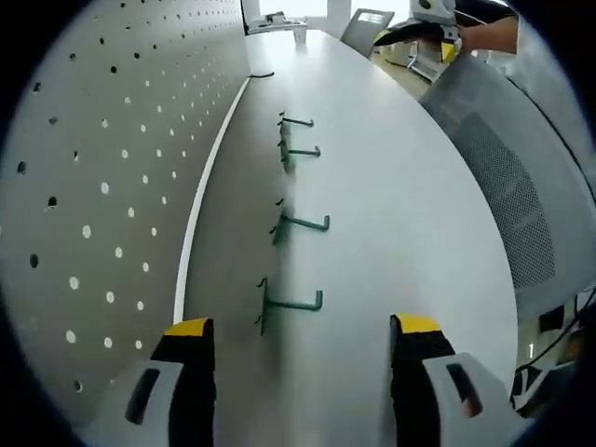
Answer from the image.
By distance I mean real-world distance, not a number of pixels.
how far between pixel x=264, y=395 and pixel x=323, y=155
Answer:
229 mm
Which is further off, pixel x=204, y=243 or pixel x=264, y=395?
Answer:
pixel x=204, y=243
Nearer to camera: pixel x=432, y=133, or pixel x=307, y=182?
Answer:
pixel x=307, y=182
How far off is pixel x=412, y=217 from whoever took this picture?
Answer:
166 mm
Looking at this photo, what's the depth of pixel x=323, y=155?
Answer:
204 mm
